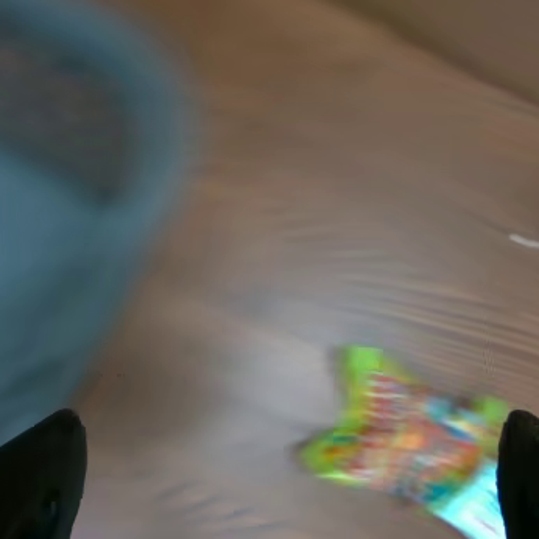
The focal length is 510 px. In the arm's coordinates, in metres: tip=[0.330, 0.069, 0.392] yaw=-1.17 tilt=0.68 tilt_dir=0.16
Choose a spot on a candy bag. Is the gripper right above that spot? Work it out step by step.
Candy bag: pixel (410, 443)
Where the gripper would land: (201, 379)
Offset right in the picture ≈ 0.193 m
Offset up in the picture ≈ -0.056 m
Picture right, in the arm's axes = (cos(yaw), sin(yaw)) = (cos(-1.17), sin(-1.17)) = (0.390, -0.921)
Picture up, in the arm's axes = (-sin(yaw), cos(yaw)) = (0.921, 0.390)
Move = offset right × picture right + offset up × picture up = 0.193 × (0.390, -0.921) + (-0.056) × (0.921, 0.390) = (0.024, -0.200) m
New position = tip + move = (0.330, 0.069) + (0.024, -0.200) = (0.354, -0.131) m
Length of the move = √(0.024² + (-0.200)²) = 0.201 m
Lined up (within 0.02 m)? 0.201 ≥ 0.02, so no
